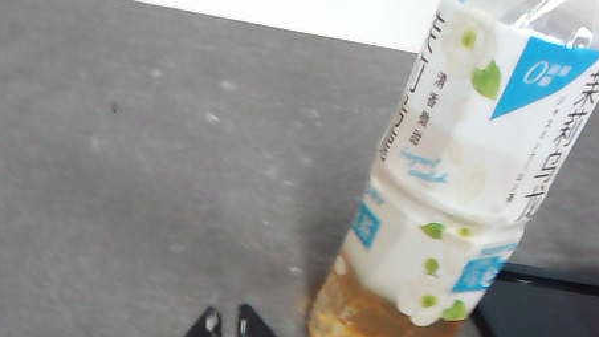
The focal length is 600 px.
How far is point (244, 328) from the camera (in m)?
0.11
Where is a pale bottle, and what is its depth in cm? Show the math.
Position in the image: (463, 153)
Edge pixels: (400, 102), (558, 169)
Apparent size = sqrt((558 - 400)**2 + (169 - 102)**2) = 172 px
Physical size ~ 5.9 cm
Depth = focal length * physical size / apparent size = 600 * 5.9 / 172 = 20.6 cm
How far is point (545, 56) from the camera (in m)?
0.19
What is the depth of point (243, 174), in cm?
42.1
